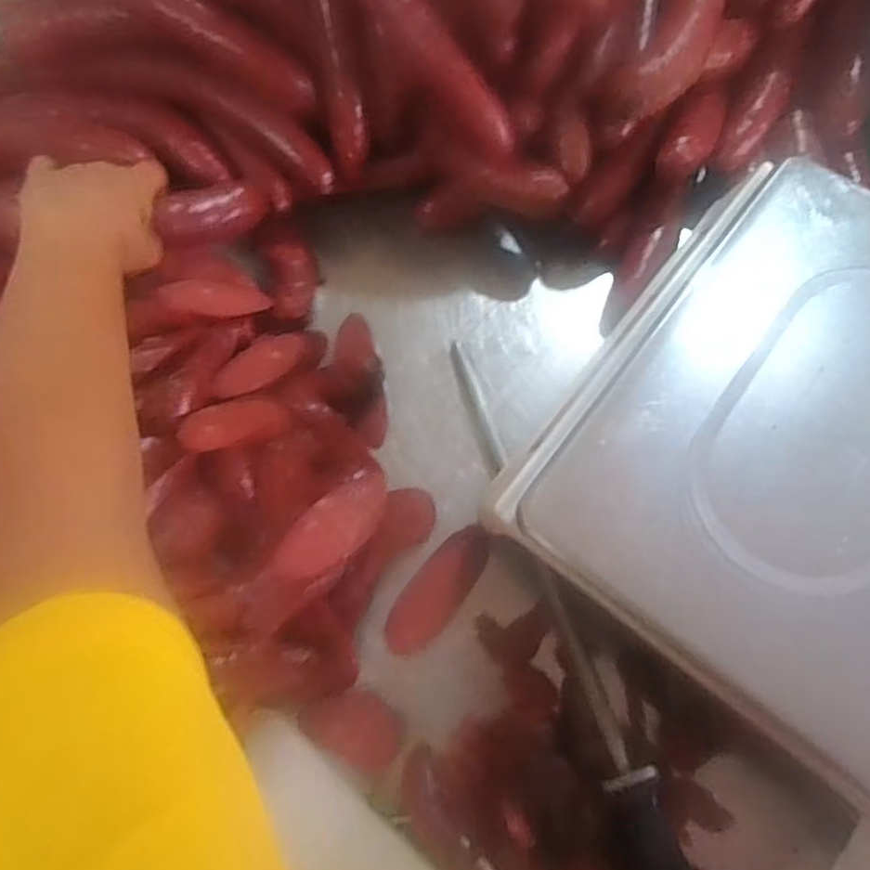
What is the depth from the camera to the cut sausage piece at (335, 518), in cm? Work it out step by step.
Edges: (279, 577), (382, 474)
Actual size across the view ≈ 8.9 cm
Size in pixels = sqrt((382 - 279)^2 + (577 - 474)^2) = 146 px
Focal length ≈ 660 px
Distance = focal length * actual size / size in pixels = 660 * 8.9 / 146 = 40.2 cm
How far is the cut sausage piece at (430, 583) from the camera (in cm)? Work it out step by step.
Edges: (483, 530), (392, 653)
Actual size across the view ≈ 10.3 cm
Size in pixels = sqrt((483 - 392)^2 + (653 - 530)^2) = 153 px
Distance = focal length * actual size / size in pixels = 660 * 10.3 / 153 = 44.4 cm
